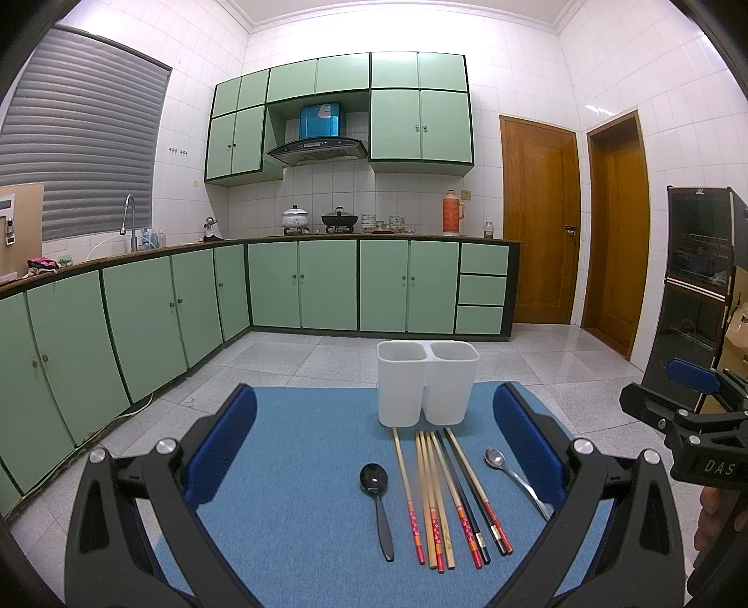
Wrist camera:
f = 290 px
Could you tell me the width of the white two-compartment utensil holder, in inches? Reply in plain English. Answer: The physical width of the white two-compartment utensil holder comes out to 5.6 in.
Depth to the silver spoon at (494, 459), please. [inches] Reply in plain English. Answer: The picture puts the silver spoon at (494, 459) at a depth of 13.2 in.
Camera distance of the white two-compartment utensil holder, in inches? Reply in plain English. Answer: The camera depth at the white two-compartment utensil holder is 15.8 in.
